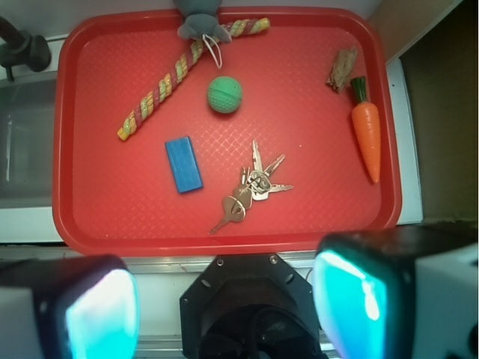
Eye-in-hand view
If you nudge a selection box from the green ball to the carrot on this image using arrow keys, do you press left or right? Right
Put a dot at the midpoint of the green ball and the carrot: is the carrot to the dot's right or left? Right
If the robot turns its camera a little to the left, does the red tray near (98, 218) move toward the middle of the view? Yes
